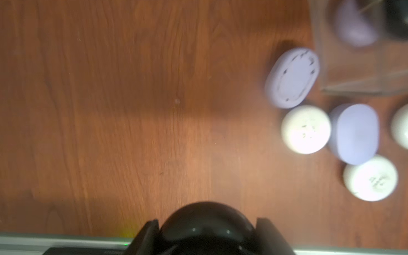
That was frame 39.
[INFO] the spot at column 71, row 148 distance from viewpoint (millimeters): 237
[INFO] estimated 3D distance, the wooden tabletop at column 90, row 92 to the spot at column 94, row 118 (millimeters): 29
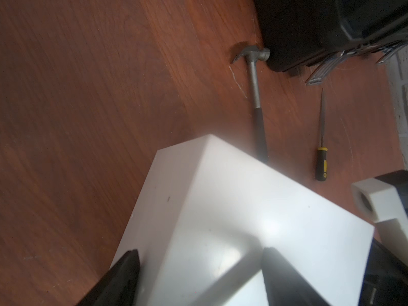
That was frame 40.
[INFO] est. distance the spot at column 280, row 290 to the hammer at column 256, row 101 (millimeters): 244
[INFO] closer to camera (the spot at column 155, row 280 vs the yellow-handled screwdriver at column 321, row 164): spot at column 155, row 280
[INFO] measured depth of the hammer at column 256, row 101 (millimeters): 272
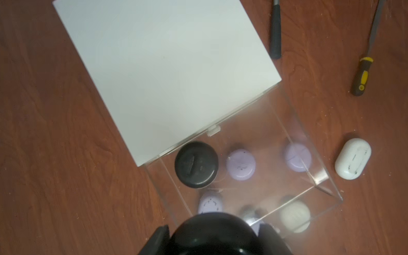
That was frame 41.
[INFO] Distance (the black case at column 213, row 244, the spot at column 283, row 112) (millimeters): 278
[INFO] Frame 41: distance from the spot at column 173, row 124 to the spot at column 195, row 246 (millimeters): 112
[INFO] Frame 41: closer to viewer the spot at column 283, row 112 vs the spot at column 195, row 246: spot at column 195, row 246
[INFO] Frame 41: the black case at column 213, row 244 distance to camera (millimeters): 70
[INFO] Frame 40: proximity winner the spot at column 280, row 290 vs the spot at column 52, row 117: spot at column 280, row 290
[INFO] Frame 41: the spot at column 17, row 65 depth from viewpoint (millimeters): 342
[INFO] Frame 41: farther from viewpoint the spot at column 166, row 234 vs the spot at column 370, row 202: spot at column 370, row 202
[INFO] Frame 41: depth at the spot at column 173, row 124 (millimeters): 168
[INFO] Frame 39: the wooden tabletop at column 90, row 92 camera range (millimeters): 221
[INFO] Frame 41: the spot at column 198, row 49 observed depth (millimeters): 172
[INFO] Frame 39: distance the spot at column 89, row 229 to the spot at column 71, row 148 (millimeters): 103
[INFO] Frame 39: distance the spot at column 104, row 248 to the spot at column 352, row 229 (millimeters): 315
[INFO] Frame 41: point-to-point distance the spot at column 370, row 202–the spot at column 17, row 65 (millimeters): 678
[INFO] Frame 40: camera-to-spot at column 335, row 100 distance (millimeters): 356
